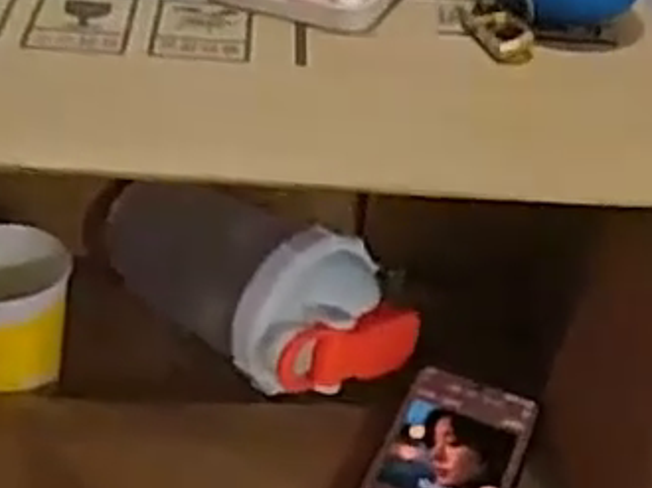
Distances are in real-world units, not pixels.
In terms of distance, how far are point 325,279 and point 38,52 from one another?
0.22 metres

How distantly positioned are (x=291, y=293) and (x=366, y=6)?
0.17 metres

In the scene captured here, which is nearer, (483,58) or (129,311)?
(483,58)

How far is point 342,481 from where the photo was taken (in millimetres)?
639

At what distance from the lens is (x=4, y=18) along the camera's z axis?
56.5cm

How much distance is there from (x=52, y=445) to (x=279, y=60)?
0.23 metres

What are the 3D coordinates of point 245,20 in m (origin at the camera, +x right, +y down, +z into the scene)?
(-0.037, -0.103, 0.576)

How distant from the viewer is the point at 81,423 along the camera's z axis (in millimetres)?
645

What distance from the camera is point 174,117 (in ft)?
1.62

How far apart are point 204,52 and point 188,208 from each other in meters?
0.21

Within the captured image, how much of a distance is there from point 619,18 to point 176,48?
0.704 ft

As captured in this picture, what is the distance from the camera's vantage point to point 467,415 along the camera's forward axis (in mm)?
676

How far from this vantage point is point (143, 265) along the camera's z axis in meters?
0.77

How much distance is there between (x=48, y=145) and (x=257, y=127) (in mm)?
81

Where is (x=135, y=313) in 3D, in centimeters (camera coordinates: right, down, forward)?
(-11.6, 4.2, 76.5)

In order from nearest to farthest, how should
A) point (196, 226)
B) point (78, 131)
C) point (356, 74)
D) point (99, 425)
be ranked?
point (78, 131) < point (356, 74) < point (99, 425) < point (196, 226)

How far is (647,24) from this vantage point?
2.019 ft

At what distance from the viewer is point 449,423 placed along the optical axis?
67.1cm

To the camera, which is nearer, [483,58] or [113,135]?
[113,135]

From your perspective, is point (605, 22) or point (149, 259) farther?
point (149, 259)

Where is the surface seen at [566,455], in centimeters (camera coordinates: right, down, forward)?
(12.6, 11.1, 64.1)

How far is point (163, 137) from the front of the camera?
0.48 m

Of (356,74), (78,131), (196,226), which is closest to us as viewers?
(78,131)
